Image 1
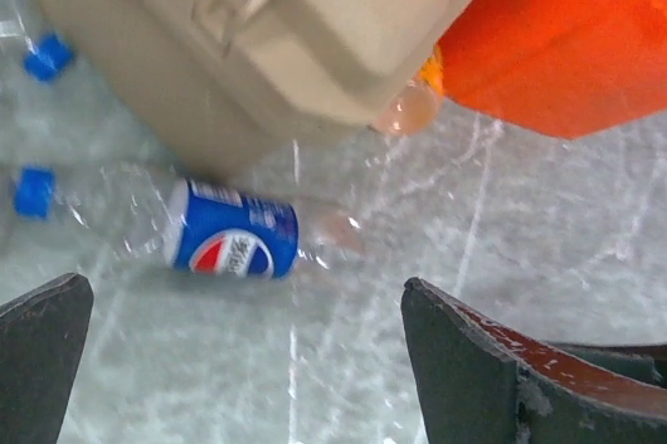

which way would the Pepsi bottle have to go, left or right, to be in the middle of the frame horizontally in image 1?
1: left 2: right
2
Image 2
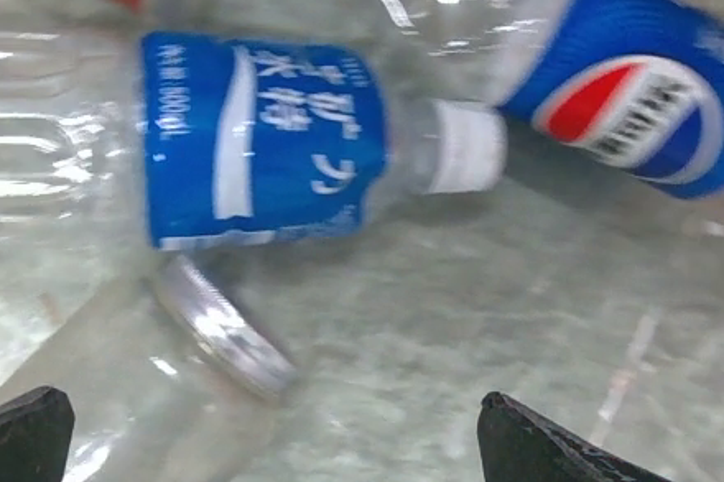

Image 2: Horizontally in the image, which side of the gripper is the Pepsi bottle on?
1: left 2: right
2
